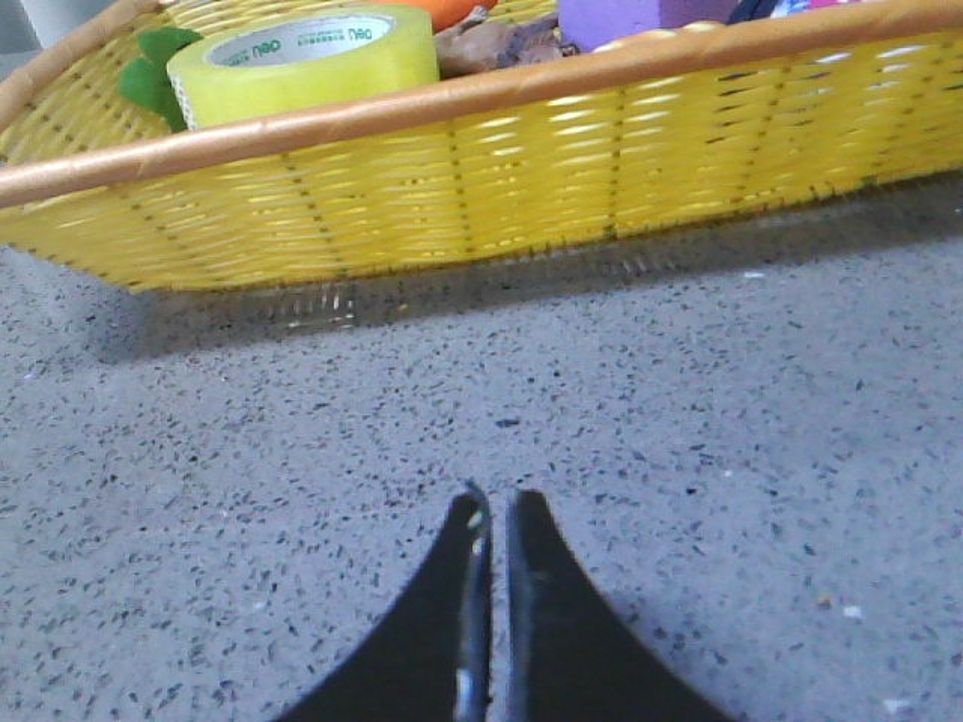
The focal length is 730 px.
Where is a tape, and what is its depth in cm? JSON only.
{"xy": [358, 51], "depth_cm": 28.8}
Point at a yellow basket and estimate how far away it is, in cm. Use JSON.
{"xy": [677, 128], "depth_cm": 20.6}
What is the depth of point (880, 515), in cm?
15.9
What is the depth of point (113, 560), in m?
0.175
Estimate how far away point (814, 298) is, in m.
0.220
